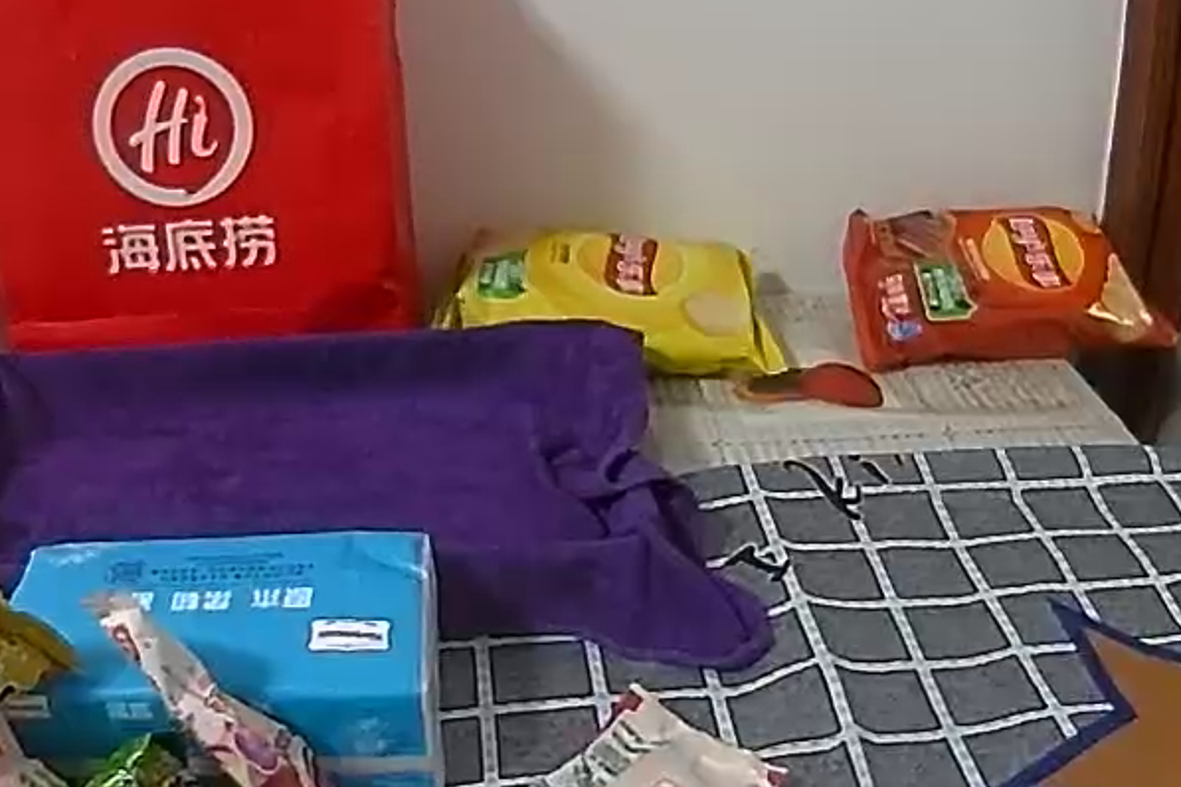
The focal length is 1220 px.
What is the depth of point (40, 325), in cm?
63.2
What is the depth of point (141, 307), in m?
0.63
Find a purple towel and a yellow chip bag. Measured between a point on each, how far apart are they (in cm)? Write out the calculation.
Purple towel: at (503, 443), depth ≈ 59.1 cm
Yellow chip bag: at (689, 301), depth ≈ 66.7 cm
Gap in the image plane ≈ 12.7 cm
Depth gap = 66.7 - 59.1 = 7.6 cm
Straight-line distance = √(gap in the image plane² + depth gap²) = √(12.7² + 7.6²) = 14.8 cm
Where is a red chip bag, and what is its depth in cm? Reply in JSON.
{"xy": [942, 283], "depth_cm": 68.3}
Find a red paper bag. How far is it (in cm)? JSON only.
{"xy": [184, 113], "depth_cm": 57.7}
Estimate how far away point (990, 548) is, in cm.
51.6
